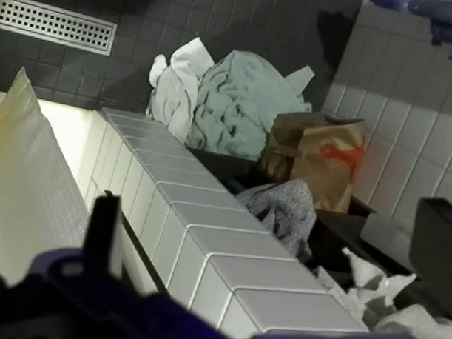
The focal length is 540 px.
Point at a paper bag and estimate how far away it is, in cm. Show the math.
Position in the image: (314, 150)
Edges: (265, 145), (355, 169)
Apparent span = sqrt((355 - 265)^2 + (169 - 145)^2) = 93 px
True span ≈ 22.6 cm
Distance = focal length * true span / apparent span = 540 * 22.6 / 93 = 131.2 cm
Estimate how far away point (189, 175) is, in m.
0.997
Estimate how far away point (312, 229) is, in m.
1.081
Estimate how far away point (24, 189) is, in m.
0.745
